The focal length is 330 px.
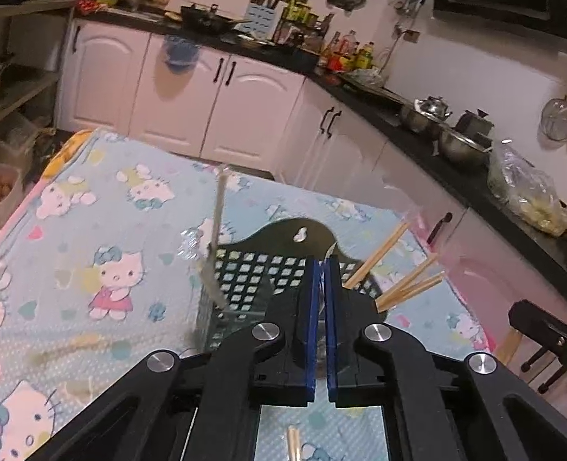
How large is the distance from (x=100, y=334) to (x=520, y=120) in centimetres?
143.2

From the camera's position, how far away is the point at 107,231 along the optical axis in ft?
1.402

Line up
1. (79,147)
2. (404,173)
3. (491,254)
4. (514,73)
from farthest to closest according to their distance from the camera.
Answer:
(514,73) → (404,173) → (491,254) → (79,147)

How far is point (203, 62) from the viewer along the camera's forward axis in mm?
1421

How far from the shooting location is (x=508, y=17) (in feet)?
3.061

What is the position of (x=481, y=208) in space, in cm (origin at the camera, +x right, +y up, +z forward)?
(42.3, 3.8, 62.9)

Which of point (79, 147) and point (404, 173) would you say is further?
point (404, 173)

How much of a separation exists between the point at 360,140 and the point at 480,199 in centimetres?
57.5

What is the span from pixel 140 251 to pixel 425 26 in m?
1.914

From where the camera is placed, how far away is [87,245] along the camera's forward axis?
0.391 metres

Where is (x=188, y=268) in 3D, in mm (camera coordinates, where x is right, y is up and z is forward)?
(-127, -52, 437)

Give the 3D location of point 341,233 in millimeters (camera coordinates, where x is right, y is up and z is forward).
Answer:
(115, -6, 655)

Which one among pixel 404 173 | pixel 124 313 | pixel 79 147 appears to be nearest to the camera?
pixel 124 313

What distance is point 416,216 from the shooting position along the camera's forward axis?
84.1 centimetres

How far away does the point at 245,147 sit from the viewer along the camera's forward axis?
1.775 meters

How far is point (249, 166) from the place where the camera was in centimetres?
185.1

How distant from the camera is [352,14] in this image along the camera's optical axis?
1.876 meters

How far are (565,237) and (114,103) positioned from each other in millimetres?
1861

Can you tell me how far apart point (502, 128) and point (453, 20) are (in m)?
0.721

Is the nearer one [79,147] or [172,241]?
[172,241]

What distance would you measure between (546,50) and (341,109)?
0.920m

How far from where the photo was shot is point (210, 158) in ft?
5.825

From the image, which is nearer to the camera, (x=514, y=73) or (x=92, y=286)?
(x=92, y=286)
